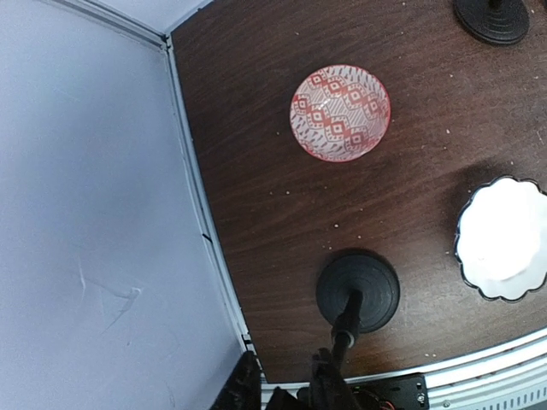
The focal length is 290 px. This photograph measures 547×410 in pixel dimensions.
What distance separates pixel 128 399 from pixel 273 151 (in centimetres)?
39.3

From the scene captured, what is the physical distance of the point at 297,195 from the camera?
15.48 inches

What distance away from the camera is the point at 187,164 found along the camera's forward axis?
490 mm

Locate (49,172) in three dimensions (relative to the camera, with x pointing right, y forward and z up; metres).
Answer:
(-0.294, 0.281, 0.052)

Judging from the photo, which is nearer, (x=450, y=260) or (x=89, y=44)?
(x=450, y=260)

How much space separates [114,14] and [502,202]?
0.711m

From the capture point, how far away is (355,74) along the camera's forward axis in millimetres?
304

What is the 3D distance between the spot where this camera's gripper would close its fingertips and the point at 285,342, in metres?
0.348

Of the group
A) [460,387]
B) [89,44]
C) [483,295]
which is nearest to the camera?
[483,295]

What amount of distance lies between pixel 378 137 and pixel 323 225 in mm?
140

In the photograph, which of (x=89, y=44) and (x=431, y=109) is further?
(x=89, y=44)

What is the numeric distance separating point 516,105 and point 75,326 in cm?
60.1

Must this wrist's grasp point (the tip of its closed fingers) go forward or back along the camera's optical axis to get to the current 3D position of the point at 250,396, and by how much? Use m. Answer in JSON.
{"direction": "back", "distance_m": 0.025}

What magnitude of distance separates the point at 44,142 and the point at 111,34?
0.293 m

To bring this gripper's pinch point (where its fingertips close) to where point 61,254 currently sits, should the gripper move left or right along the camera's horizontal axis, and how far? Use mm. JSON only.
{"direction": "left", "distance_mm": 264}

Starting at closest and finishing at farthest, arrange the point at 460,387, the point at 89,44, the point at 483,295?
the point at 483,295 → the point at 460,387 → the point at 89,44

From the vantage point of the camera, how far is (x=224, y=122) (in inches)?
17.35

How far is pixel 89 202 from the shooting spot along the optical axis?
32.8 centimetres

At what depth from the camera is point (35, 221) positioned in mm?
252

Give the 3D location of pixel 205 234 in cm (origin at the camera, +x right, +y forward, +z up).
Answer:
(-13.5, 50.5, -3.7)

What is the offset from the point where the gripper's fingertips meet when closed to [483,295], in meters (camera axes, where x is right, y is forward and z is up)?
(0.223, 0.163, -0.037)

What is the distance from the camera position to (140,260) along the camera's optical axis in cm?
37.9

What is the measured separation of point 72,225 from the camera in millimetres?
297

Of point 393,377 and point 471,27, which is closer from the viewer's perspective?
point 471,27

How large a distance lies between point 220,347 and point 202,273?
0.437 ft

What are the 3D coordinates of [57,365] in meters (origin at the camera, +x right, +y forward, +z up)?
(-0.246, 0.221, -0.167)

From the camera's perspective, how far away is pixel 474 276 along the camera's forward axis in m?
0.269
